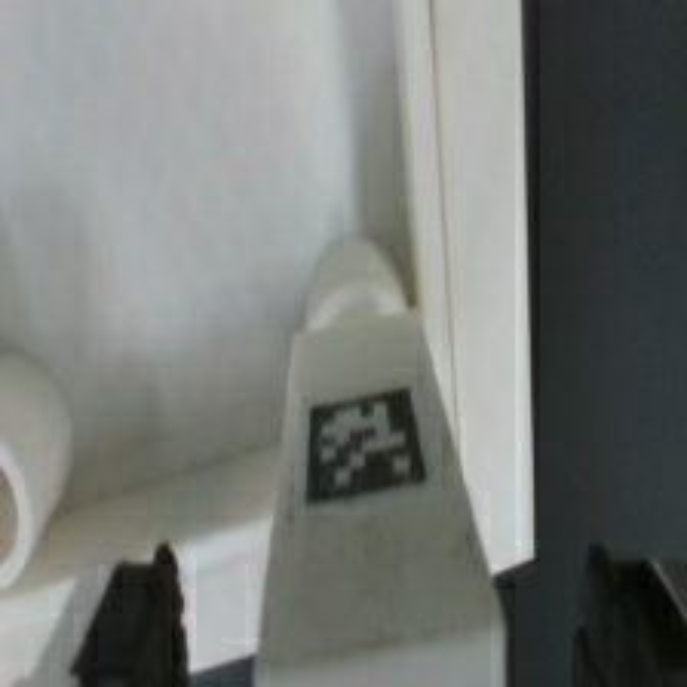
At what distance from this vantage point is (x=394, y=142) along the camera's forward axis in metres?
0.149

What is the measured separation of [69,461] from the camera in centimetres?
16.8

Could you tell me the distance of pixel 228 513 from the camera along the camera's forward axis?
0.150 meters

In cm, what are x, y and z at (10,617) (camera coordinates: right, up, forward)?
(-10.6, -5.0, 15.2)

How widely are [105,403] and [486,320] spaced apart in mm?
125

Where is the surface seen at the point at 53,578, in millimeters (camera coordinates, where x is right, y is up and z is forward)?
(-92, -42, 151)

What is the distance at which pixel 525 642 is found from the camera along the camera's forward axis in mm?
197

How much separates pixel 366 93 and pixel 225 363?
0.224ft

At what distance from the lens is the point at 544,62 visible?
14.9cm

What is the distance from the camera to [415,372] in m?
0.101

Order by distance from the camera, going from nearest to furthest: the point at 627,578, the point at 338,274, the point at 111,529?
the point at 627,578 < the point at 338,274 < the point at 111,529

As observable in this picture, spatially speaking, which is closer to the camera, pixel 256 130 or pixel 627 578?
pixel 627 578

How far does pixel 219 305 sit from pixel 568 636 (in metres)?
0.156

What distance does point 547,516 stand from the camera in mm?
184

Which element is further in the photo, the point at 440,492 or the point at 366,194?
the point at 366,194

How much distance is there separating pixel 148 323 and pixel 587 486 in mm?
160

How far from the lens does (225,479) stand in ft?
0.525

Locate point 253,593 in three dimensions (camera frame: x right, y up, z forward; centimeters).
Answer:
(-3.0, -4.5, 15.3)

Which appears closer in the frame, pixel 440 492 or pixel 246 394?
pixel 440 492

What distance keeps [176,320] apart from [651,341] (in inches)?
6.43

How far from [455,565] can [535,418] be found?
0.120 metres

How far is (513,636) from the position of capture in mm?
196

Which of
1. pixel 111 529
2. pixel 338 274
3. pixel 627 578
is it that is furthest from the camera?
pixel 111 529
